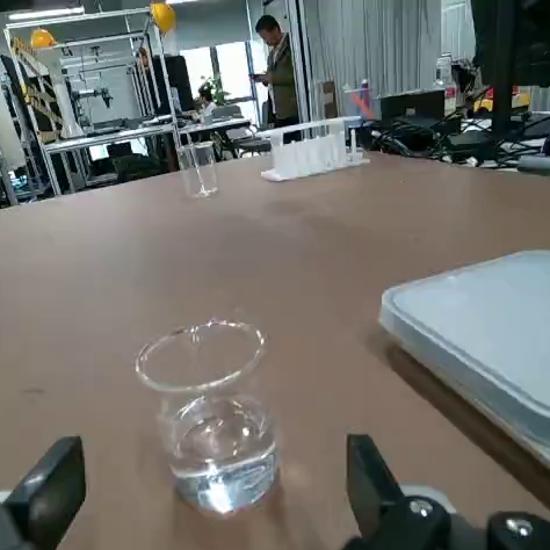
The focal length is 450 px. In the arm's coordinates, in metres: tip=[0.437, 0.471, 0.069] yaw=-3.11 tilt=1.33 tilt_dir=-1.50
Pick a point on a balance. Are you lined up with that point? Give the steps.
Balance: pixel (520, 337)
Spot straight below the gripper: below the picture
Gap right in the picture ~ 0.149 m
Gap up in the picture ~ 0.078 m
Picture right, in the arm's axes = (cos(yaw), sin(yaw)) = (cos(-3.11), sin(-3.11)) = (-1.000, -0.032)
Picture up, in the arm's axes = (-sin(yaw), cos(yaw)) = (0.032, -1.000)
Move = gap right * picture right + gap up * picture up = 0.149 * (-1.000, -0.032) + 0.078 * (0.032, -1.000) = (-0.147, -0.083) m
Goal = tip + move = (0.437, 0.471) + (-0.147, -0.083) = (0.290, 0.388) m
Length of the move = sqrt((-0.147)**2 + (-0.083)**2) = 0.169 m
Lined up (within 0.02 m)? 0.169 >= 0.02, so no
